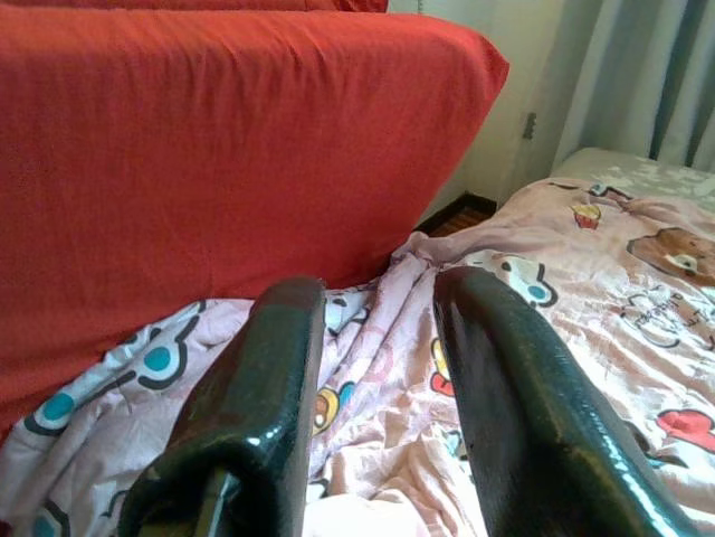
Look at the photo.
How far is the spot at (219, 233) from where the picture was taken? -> The depth is 452 mm.
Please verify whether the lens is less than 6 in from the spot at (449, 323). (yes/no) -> yes
